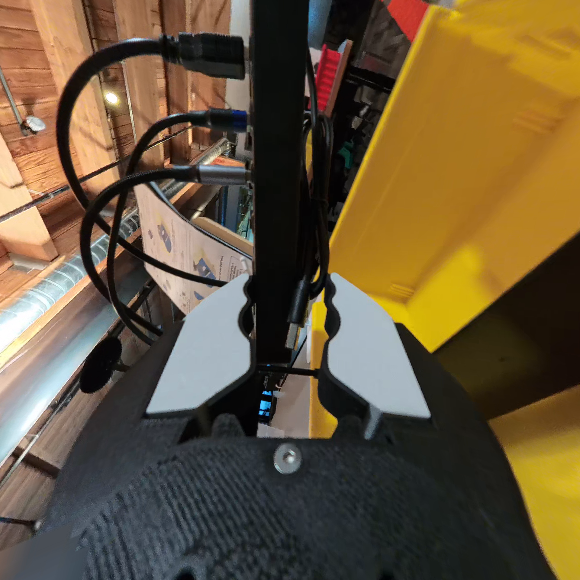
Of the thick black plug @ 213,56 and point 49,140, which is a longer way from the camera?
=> point 49,140
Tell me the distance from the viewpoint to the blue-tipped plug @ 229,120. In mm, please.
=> about 108 millimeters
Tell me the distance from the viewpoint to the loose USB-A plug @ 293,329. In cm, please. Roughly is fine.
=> about 12 centimeters
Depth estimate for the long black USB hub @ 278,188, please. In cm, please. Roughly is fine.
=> about 10 centimeters
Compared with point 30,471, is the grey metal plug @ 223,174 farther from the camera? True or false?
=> false
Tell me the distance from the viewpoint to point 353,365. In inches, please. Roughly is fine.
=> about 3 inches
